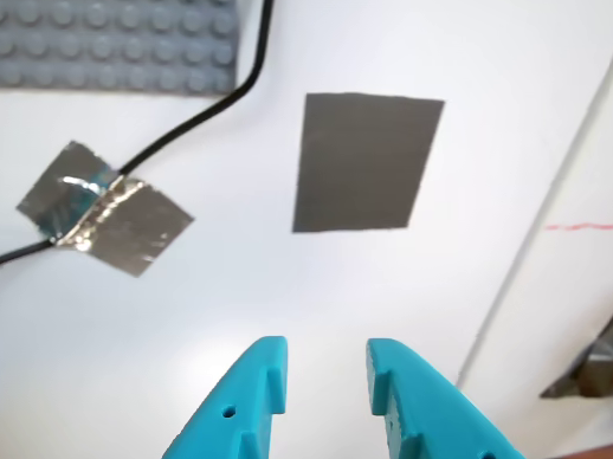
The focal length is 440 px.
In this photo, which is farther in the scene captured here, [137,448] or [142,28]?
[137,448]

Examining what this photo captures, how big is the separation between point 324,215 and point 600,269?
0.483ft

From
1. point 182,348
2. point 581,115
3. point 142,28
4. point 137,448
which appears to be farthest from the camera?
point 137,448

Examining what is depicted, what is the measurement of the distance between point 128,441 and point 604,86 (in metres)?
0.255

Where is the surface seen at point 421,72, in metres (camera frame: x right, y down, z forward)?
(0.034, -0.046, 0.139)

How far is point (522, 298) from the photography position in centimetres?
22.0

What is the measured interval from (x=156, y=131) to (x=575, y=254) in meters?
0.186

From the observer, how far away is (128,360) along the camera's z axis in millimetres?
184

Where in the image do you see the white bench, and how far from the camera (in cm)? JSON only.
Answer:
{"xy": [282, 277], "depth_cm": 17.5}

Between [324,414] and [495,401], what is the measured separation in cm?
11.9

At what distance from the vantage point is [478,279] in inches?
8.00

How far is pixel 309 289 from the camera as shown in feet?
0.598

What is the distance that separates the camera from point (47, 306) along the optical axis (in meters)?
0.158

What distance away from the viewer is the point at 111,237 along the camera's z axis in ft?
0.482

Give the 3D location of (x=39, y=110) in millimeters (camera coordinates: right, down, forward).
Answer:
(-72, -32, 122)

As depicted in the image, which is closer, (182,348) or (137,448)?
(182,348)

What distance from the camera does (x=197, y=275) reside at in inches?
6.45

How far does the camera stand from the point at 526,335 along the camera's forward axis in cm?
24.2
